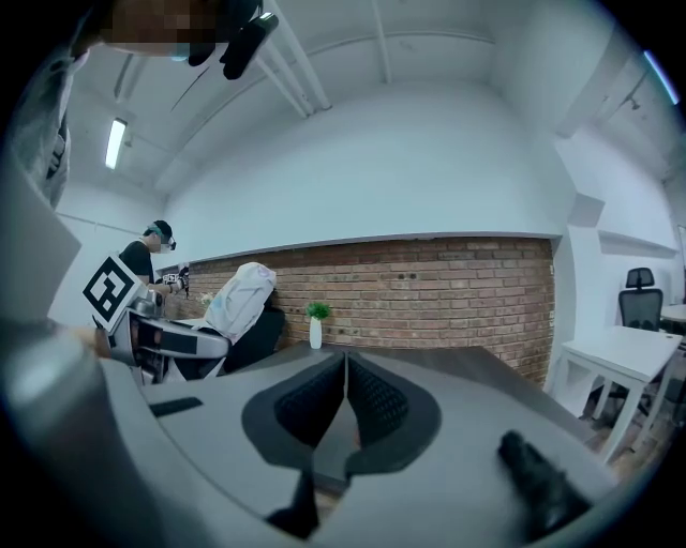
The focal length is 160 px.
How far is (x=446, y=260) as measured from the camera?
35.39 inches

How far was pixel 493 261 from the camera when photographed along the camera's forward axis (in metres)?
0.802

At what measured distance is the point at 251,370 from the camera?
625mm

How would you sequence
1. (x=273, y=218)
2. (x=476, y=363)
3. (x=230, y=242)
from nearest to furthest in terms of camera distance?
(x=476, y=363), (x=273, y=218), (x=230, y=242)

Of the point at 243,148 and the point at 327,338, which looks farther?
the point at 243,148

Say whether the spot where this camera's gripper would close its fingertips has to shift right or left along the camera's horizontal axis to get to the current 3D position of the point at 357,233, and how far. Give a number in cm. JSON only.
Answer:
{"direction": "right", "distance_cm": 9.0}

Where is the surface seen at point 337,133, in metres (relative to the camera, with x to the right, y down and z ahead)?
(-0.053, -1.171, 1.084)

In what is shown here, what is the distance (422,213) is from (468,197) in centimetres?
31.5

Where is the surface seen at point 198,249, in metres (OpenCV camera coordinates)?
(-1.726, -0.300, 1.544)

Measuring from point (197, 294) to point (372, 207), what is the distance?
2.320 metres

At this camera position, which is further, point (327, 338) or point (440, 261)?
point (327, 338)

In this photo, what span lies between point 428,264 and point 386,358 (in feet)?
1.978

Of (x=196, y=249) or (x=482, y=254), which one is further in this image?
(x=196, y=249)

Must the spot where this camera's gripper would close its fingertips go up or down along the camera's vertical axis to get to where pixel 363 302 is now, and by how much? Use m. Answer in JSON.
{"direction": "down", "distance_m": 0.125}

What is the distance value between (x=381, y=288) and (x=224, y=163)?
2.419 meters

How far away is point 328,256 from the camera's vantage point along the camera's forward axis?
3.739 feet

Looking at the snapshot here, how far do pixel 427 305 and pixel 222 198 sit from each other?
2.206 metres

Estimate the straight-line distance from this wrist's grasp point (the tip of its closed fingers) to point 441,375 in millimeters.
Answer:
733

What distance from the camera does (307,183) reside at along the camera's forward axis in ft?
3.635

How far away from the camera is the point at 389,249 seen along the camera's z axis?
1.012 metres

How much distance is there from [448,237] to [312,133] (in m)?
1.414

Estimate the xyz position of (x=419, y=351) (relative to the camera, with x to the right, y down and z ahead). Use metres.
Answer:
(0.451, 0.455, 0.858)

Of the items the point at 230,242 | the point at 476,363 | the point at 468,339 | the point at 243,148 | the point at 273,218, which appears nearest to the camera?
the point at 476,363

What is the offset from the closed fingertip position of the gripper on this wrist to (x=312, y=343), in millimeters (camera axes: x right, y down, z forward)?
(-191, 382, 872)

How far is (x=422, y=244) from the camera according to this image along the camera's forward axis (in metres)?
0.949

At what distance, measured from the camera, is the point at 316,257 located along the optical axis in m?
1.167

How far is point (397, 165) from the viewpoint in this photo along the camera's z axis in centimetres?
91.3
